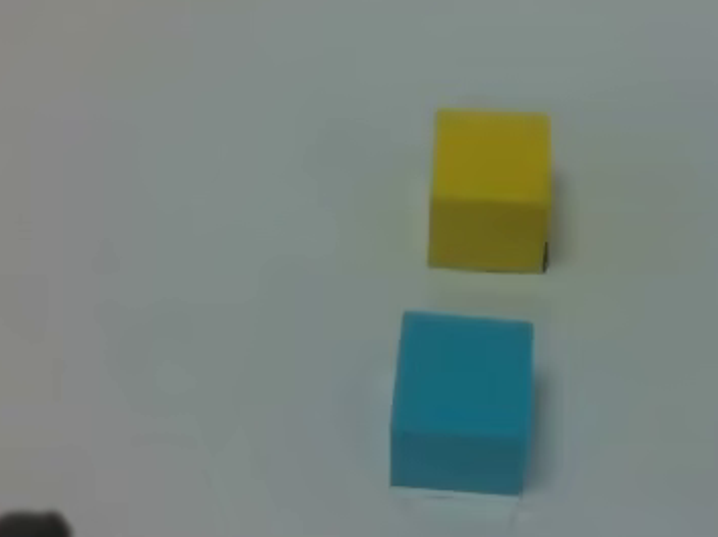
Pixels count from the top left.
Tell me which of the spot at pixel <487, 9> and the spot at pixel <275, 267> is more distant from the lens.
the spot at pixel <487, 9>
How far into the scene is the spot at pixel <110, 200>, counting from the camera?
roughly 45.9 cm
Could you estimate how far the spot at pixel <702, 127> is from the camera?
roughly 48.4 cm
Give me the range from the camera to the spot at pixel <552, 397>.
roughly 40.9 cm
